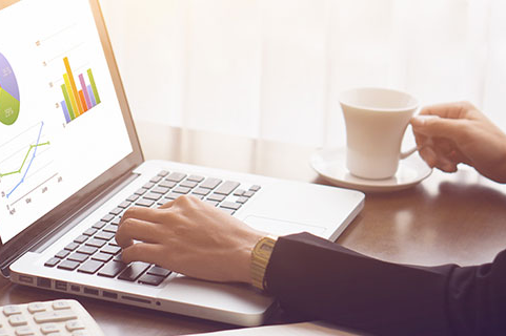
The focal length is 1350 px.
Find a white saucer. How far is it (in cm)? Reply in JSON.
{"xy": [348, 181], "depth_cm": 136.6}
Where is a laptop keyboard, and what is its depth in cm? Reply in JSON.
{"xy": [147, 195], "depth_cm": 130.0}
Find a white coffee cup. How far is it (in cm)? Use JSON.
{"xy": [376, 129], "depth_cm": 134.1}
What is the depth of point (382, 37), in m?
1.754
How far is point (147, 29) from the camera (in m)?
1.873
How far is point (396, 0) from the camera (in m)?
1.728
